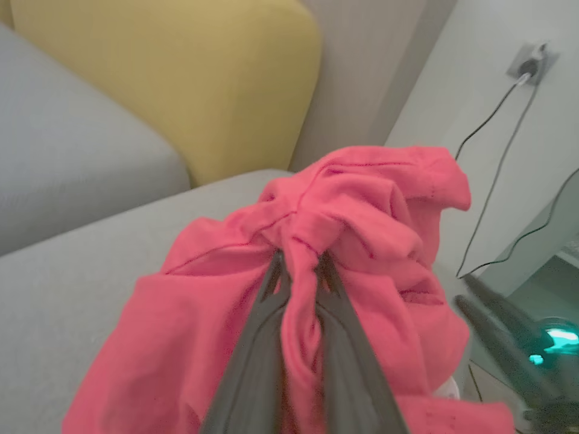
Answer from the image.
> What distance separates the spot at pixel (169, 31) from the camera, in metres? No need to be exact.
0.66
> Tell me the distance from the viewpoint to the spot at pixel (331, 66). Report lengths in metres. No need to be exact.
0.80
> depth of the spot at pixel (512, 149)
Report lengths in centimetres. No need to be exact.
72
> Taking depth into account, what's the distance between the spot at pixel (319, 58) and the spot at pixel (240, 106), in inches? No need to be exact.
10
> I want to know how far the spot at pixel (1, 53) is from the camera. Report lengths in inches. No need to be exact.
30
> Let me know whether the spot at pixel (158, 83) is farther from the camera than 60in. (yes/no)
no
